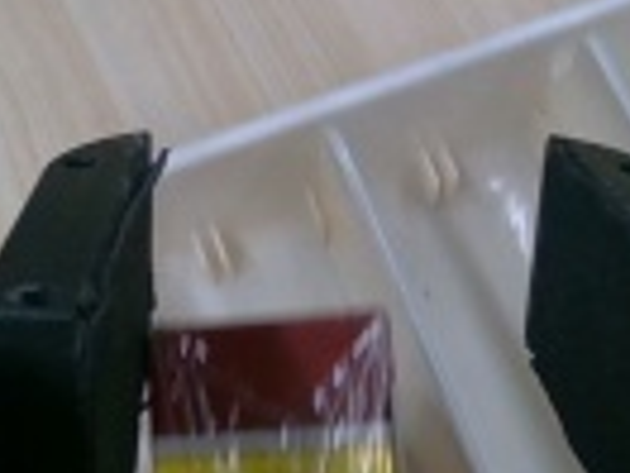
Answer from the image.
range to the surface at (188, 389):
104 mm
the surface at (40, 16) → the surface at (21, 446) length:
189 mm
the surface at (556, 217) camera depth:
99 mm
lens-to-surface at (40, 16) distance:
244 mm
distance to the surface at (513, 198) minus distance to the surface at (21, 446):
157 mm
distance from the surface at (556, 217) to the surface at (221, 370):
35 mm
the surface at (221, 370) depth from viewpoint:
104 mm
